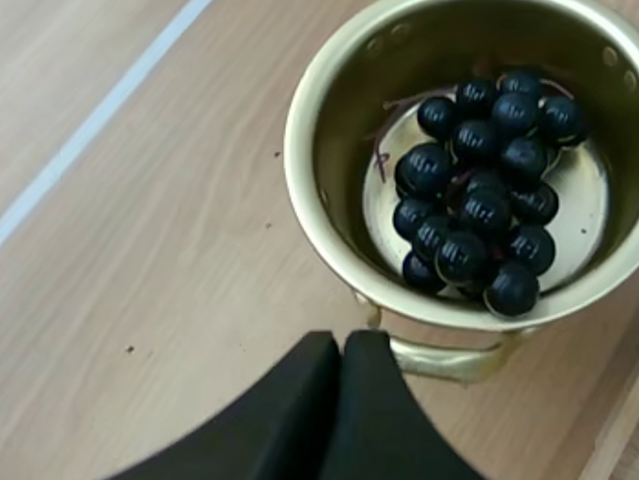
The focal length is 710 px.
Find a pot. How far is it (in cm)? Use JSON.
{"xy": [412, 43], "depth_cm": 34.5}
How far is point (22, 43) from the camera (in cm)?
43.0
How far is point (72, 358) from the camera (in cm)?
34.4
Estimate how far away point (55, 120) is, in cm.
40.3
